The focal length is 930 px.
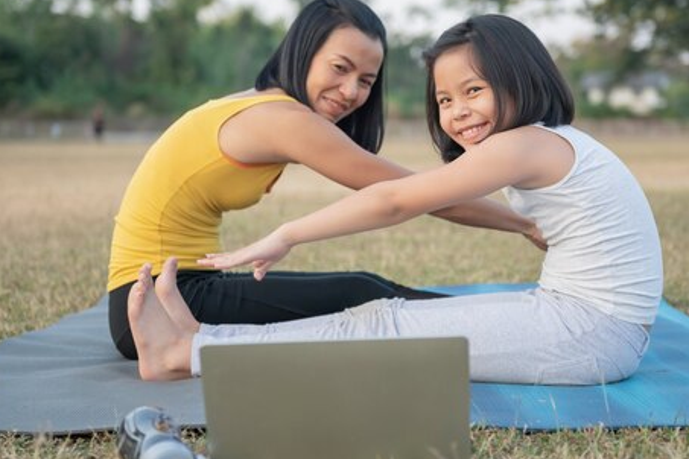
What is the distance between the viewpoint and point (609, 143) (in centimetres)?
3133

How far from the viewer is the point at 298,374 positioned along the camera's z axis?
2.02 metres

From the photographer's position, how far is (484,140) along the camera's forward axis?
110 inches

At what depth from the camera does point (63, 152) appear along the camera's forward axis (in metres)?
26.9

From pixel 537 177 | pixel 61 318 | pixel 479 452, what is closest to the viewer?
pixel 479 452

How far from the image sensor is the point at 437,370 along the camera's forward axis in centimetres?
202

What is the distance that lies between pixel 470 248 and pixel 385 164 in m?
3.81

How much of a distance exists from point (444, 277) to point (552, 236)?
260 centimetres

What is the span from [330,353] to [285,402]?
154mm

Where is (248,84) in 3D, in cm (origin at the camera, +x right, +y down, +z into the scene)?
(-551, -836, 5343)

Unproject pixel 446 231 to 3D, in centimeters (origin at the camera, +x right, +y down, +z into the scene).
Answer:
(87, 2, 796)

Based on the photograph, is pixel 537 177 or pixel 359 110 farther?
pixel 359 110

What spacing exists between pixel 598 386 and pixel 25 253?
191 inches

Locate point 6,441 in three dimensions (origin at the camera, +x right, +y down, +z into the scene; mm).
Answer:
(-910, 571, 2550)

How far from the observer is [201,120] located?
123 inches

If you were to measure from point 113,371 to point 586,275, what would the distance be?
163cm

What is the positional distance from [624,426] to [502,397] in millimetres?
392

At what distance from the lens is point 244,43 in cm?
5719

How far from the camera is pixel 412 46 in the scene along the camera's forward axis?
5287 centimetres

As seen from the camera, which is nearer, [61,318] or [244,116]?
[244,116]

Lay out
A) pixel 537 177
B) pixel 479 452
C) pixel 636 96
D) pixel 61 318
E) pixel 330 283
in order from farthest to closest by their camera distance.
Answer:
pixel 636 96, pixel 61 318, pixel 330 283, pixel 537 177, pixel 479 452

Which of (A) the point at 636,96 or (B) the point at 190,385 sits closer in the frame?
(B) the point at 190,385

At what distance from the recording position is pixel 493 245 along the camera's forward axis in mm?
7066
